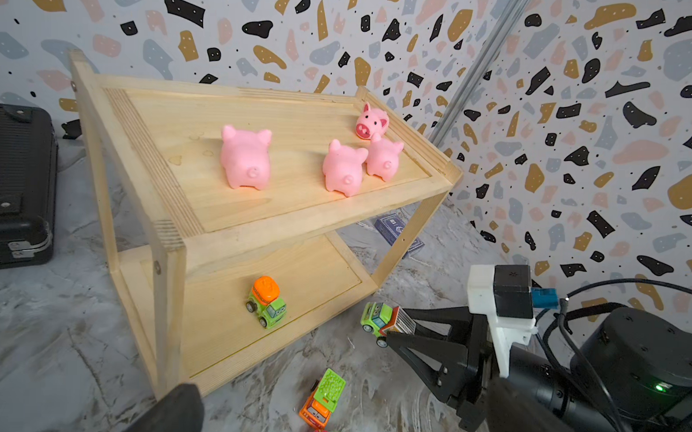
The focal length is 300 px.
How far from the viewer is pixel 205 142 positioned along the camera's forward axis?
218 mm

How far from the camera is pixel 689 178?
20.45 inches

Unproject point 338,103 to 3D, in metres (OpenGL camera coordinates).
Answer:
(-0.009, 0.129, -0.372)

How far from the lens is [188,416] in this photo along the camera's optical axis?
8.5cm

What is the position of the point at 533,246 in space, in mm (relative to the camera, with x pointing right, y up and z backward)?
(450, -70, -716)

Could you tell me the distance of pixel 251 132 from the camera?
19.9 cm

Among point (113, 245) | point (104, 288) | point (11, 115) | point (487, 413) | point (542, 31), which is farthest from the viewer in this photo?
point (542, 31)

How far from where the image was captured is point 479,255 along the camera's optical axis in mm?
680

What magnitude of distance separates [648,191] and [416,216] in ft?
1.658

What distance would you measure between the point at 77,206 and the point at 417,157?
43.1 cm

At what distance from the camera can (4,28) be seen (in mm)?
366

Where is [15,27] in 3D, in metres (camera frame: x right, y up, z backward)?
(-0.408, 0.218, -0.370)

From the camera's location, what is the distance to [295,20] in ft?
1.718

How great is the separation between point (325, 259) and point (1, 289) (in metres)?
0.350

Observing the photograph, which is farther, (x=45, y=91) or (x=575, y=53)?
(x=575, y=53)

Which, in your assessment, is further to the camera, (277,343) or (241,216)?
(277,343)

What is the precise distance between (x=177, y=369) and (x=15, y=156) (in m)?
0.315

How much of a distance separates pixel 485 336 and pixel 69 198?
0.514 metres

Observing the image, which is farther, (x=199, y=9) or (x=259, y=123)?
(x=199, y=9)

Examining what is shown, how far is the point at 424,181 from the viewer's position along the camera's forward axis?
0.315 metres

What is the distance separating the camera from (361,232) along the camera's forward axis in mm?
567

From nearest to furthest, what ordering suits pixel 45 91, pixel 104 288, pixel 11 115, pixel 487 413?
pixel 487 413
pixel 104 288
pixel 11 115
pixel 45 91

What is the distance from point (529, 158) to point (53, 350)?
0.869 meters
